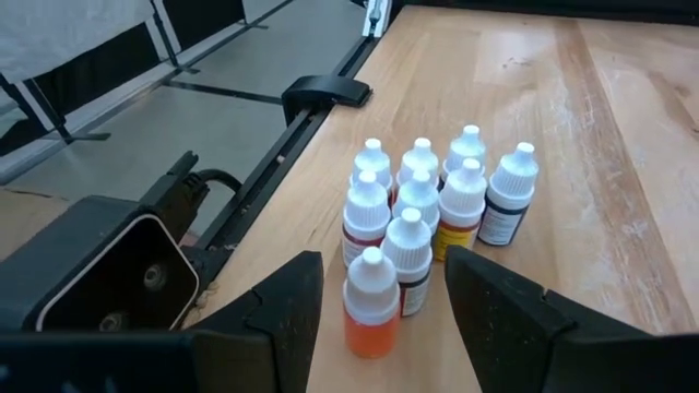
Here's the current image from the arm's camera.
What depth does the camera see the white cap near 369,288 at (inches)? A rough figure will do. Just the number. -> 4
